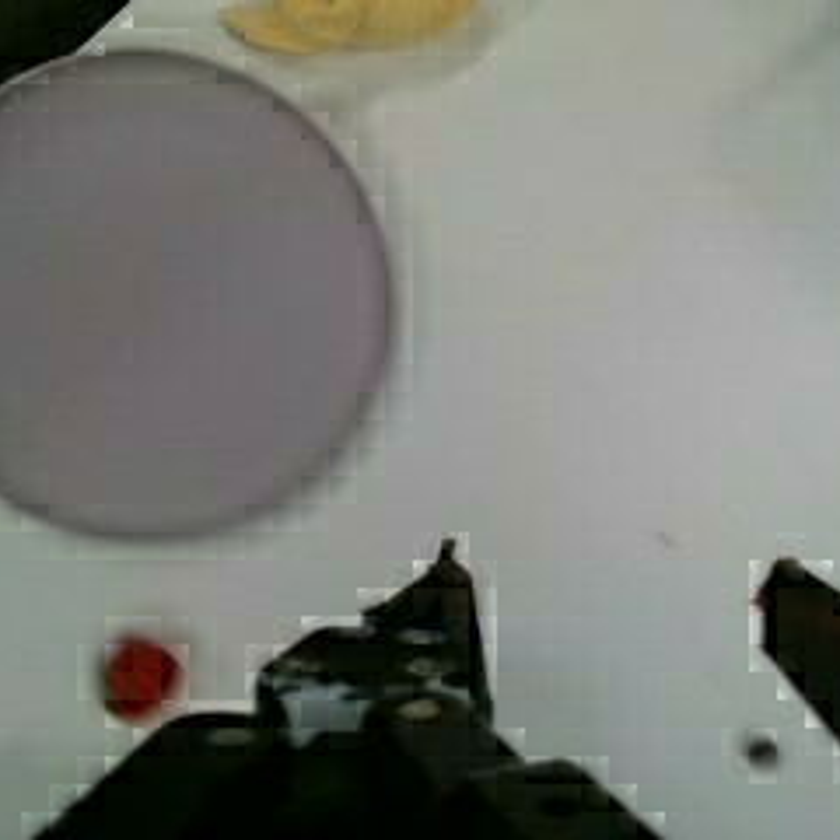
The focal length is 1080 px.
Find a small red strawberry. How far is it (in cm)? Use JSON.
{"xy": [138, 673], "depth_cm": 55.7}
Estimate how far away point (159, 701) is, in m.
0.56
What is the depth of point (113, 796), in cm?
9.2
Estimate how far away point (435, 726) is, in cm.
10.6
